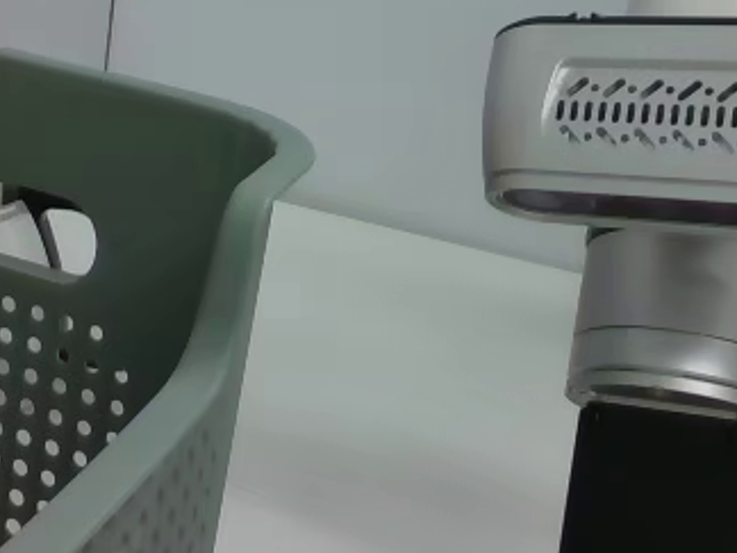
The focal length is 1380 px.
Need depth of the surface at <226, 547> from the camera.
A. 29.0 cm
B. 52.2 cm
B.
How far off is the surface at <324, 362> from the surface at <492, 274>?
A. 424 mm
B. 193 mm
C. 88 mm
B.
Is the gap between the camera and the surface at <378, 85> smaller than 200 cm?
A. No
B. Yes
B.
